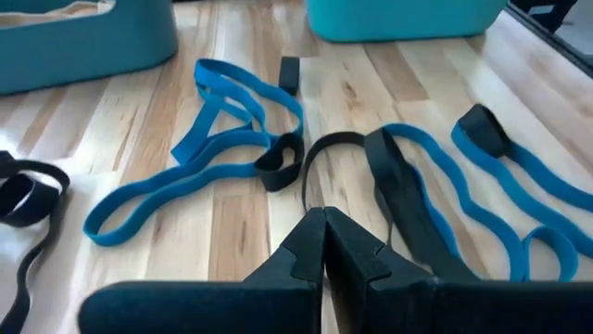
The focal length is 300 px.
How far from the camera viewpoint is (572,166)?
0.25 m

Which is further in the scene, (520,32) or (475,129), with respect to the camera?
(520,32)

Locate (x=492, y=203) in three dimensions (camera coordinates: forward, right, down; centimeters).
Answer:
(23.0, 15.0, 2.6)

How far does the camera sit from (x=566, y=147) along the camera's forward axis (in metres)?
0.26

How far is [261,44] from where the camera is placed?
15.48 inches

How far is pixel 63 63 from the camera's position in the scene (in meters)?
0.32

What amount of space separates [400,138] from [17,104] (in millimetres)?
411

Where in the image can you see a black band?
(398, 189)

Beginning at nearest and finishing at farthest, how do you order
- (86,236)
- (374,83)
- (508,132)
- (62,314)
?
(62,314) → (86,236) → (508,132) → (374,83)

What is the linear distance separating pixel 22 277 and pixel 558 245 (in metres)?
0.36

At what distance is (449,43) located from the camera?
14.94 inches

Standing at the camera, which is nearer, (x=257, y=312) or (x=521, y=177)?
(x=257, y=312)

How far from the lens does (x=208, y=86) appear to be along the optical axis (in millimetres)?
309

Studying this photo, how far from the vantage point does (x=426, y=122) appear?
0.29 meters

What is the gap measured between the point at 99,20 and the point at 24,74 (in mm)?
109

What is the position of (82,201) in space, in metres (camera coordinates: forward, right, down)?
(0.243, -0.176, 0.026)

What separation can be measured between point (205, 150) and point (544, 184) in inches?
10.93

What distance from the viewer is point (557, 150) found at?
26.1 cm
